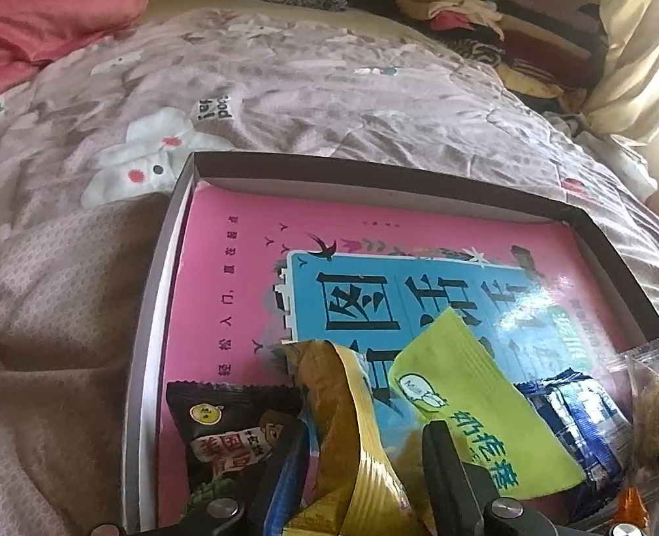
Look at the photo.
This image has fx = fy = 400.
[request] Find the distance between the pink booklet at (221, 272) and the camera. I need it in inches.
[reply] 7.9 in.
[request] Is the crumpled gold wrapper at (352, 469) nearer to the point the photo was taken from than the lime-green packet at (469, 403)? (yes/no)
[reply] Yes.
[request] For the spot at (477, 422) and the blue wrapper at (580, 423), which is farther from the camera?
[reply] The blue wrapper at (580, 423).
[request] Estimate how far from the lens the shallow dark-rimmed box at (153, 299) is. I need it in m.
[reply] 0.156 m.
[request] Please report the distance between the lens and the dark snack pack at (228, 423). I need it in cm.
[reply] 12.6 cm.
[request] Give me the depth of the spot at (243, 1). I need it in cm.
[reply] 128.0 cm.
